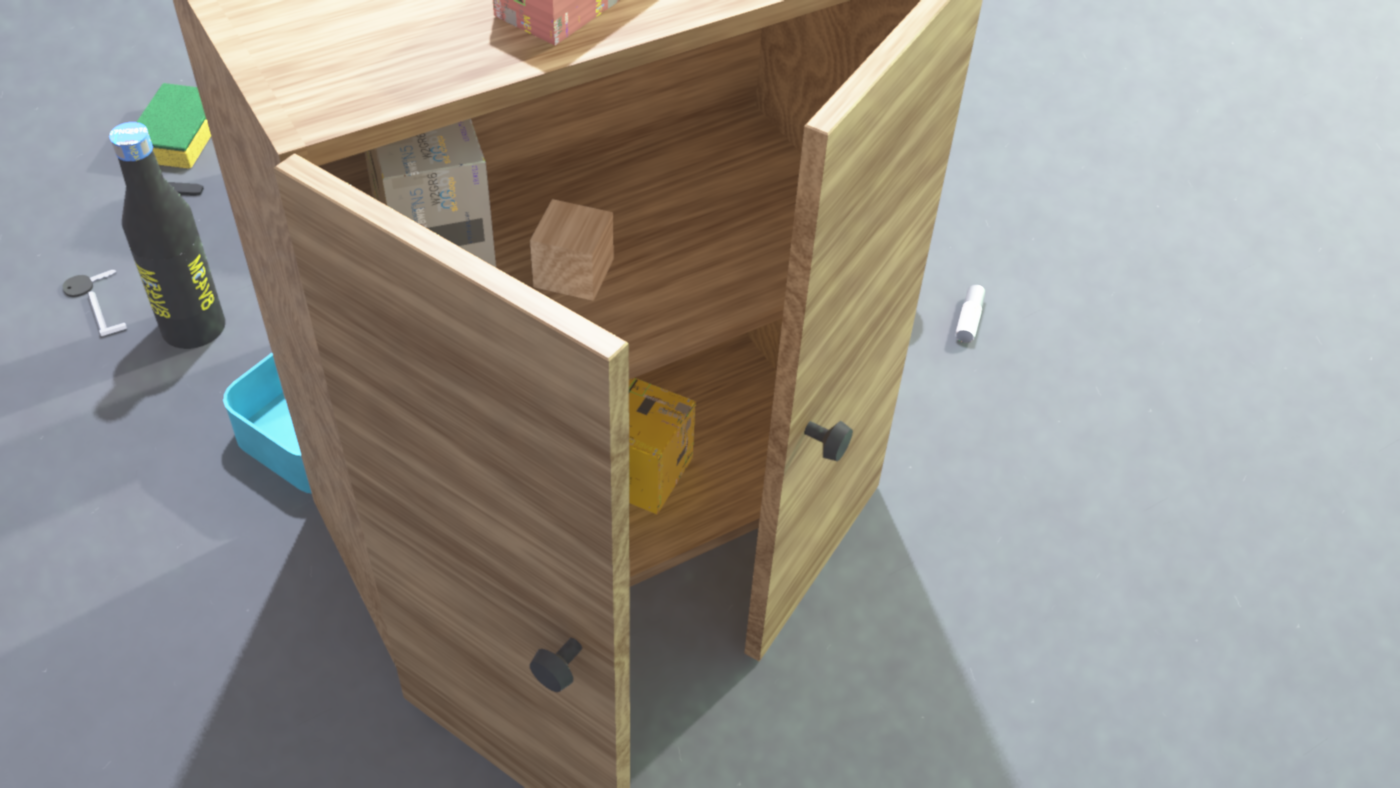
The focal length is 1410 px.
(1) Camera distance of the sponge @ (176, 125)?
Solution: 5 feet
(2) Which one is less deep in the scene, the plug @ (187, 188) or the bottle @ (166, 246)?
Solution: the bottle
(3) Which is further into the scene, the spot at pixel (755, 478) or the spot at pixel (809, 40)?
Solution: the spot at pixel (755, 478)
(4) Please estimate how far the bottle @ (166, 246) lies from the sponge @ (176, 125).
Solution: 1 foot
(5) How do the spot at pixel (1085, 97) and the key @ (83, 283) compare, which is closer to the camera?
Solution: the key @ (83, 283)
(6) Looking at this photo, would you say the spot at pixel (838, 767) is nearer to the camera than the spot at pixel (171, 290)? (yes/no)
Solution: yes
